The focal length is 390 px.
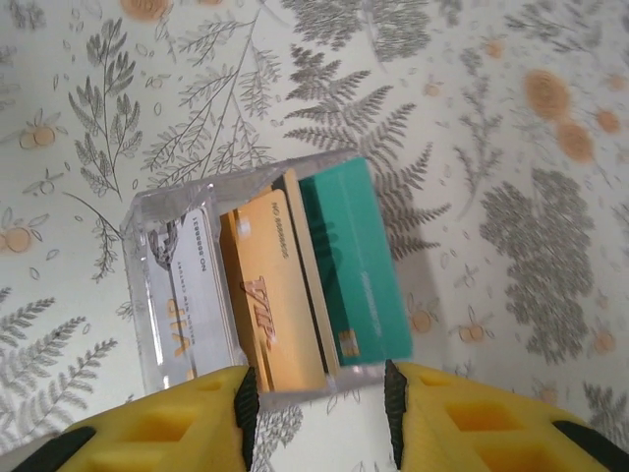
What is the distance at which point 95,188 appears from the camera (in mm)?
207

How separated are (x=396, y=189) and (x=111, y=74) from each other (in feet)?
0.602

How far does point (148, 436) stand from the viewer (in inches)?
2.74

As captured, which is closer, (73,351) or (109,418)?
(109,418)

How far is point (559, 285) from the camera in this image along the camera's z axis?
0.832 ft

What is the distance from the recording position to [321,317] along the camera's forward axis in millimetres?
156

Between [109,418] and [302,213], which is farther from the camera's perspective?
[302,213]

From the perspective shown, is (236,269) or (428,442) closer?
(428,442)

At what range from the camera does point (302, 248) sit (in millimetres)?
160

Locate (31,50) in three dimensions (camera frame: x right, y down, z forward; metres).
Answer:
(-0.162, -0.105, 0.215)

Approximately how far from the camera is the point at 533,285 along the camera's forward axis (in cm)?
24.9

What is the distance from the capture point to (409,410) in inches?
2.89

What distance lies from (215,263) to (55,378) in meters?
0.105

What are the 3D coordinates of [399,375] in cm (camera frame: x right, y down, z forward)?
(1.7, 3.0, 8.1)

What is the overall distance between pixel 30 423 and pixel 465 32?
1.169 feet

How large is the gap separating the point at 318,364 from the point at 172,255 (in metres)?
0.085

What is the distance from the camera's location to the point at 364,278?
0.165m

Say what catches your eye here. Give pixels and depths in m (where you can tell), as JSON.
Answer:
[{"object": "credit cards", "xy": [276, 296], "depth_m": 0.168}, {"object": "clear box", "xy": [148, 217]}]
